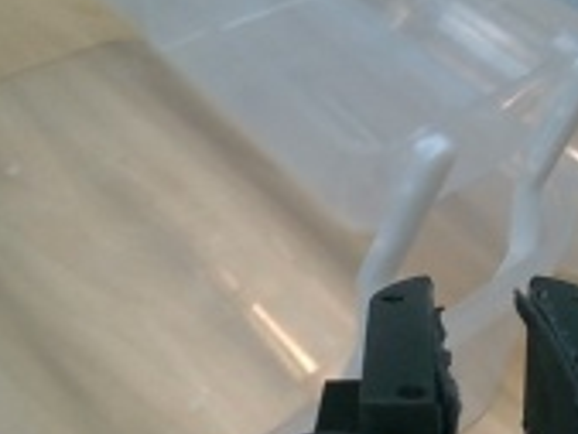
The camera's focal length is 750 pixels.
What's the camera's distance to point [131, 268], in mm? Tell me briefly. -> The image puts point [131, 268] at a depth of 338 mm.
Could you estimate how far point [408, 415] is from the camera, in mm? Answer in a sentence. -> In this image, the depth of point [408, 415] is roughly 74 mm.
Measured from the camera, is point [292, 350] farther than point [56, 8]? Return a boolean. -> False
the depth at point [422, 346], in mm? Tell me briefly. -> In camera coordinates, point [422, 346] has a depth of 86 mm.
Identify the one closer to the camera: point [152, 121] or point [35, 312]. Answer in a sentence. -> Of point [152, 121] and point [35, 312], the one in front from the camera's view is point [35, 312].
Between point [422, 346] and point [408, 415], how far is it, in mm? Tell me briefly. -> The straight-line distance between point [408, 415] and point [422, 346] is 13 mm.
